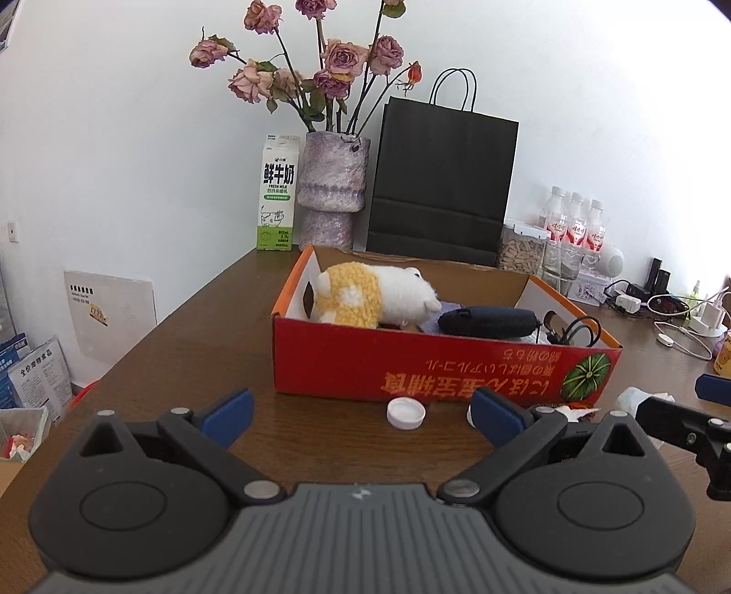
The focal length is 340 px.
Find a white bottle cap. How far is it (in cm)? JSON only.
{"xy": [405, 413], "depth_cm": 25.7}
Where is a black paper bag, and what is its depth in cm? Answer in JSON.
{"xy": [441, 182], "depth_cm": 59.4}
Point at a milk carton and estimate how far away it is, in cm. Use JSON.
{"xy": [277, 194], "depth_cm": 62.6}
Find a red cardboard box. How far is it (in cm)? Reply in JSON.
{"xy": [411, 365], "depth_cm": 25.8}
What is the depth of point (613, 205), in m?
0.668
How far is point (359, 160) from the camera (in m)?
0.590
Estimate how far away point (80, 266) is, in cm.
80.7
